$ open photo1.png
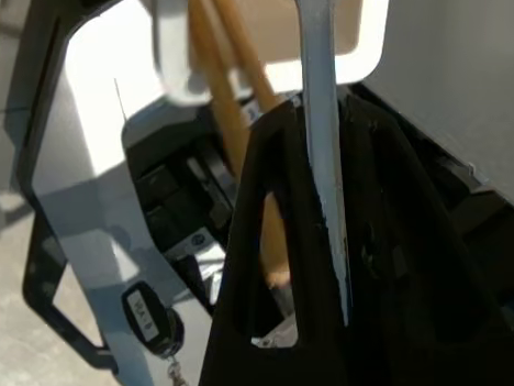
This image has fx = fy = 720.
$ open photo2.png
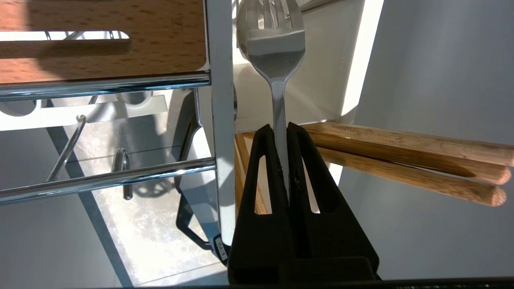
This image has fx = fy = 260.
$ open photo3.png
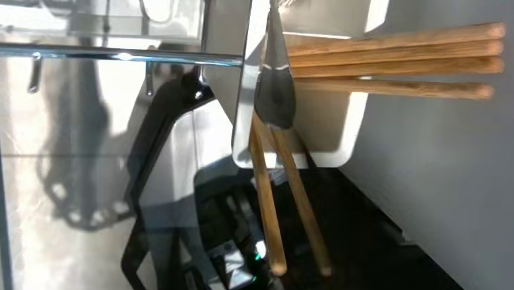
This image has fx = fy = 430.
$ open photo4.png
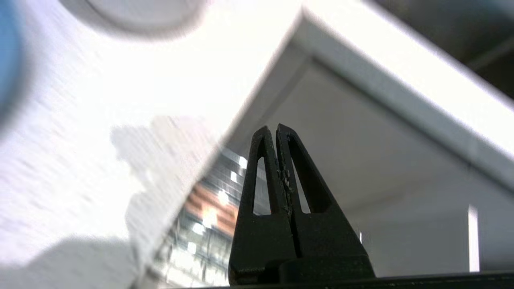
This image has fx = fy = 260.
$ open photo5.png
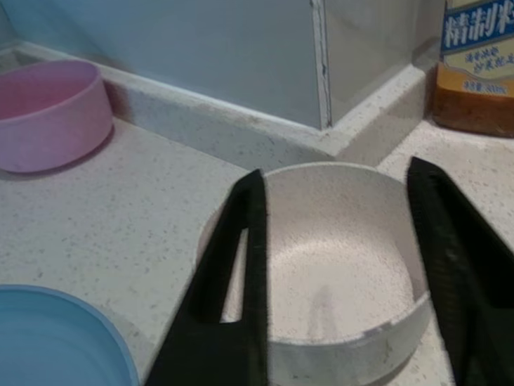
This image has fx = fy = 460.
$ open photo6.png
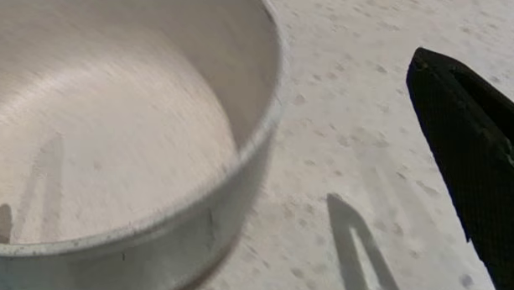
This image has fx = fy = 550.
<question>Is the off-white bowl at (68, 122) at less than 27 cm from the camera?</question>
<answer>yes</answer>
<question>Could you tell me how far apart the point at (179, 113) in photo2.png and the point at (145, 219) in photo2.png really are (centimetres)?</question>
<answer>42.6</answer>
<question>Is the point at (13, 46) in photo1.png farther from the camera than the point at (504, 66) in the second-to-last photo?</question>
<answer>yes</answer>
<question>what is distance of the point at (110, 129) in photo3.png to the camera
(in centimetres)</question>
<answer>86.0</answer>
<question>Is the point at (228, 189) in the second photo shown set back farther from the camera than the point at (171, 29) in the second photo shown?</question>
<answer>yes</answer>
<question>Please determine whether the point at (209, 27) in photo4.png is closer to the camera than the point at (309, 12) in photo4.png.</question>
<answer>yes</answer>
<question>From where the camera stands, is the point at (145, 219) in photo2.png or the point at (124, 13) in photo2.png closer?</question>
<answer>point at (124, 13) in photo2.png</answer>
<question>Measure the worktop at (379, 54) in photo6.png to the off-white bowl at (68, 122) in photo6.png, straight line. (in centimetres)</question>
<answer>12.4</answer>
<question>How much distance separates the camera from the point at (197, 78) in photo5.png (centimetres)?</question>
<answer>35.7</answer>
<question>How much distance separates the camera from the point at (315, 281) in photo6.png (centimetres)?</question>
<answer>16.2</answer>
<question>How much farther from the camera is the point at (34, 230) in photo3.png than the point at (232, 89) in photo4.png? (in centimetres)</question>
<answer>67.6</answer>
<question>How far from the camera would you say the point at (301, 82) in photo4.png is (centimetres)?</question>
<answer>40.3</answer>
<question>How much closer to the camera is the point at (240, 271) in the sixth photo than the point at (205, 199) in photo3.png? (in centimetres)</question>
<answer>51.2</answer>
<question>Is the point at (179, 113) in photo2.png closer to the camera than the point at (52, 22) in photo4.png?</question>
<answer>no</answer>
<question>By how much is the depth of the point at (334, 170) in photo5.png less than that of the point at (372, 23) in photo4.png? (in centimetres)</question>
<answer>8.3</answer>
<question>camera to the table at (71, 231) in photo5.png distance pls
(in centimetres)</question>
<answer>32.6</answer>
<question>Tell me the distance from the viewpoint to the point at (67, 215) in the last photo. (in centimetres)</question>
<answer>16.5</answer>
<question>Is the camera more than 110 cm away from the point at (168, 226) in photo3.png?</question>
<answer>no</answer>
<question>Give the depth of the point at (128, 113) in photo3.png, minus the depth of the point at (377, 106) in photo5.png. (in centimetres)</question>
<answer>54.2</answer>
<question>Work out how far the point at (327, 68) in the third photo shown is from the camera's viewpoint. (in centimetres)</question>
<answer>28.3</answer>
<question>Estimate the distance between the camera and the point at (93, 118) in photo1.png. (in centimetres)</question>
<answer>61.1</answer>
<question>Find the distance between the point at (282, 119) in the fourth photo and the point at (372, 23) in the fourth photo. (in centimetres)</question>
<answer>22.0</answer>
